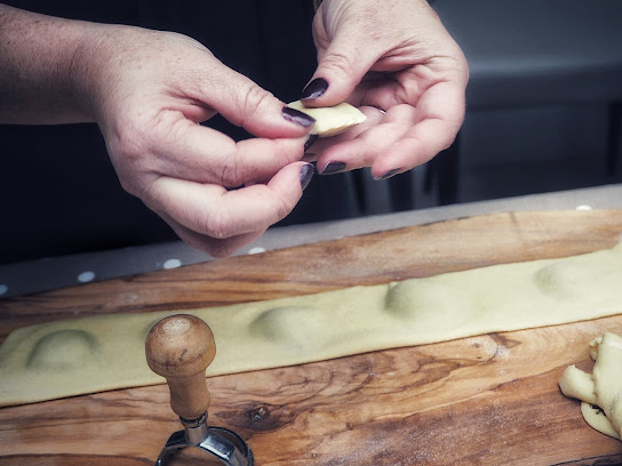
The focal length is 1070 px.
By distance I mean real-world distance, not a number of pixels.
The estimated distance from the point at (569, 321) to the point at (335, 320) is 16.4 cm.
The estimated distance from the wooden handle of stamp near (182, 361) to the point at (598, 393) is 26.4 cm.
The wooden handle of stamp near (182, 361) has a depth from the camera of 58.5 cm.
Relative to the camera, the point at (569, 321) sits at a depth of 75.0 cm.
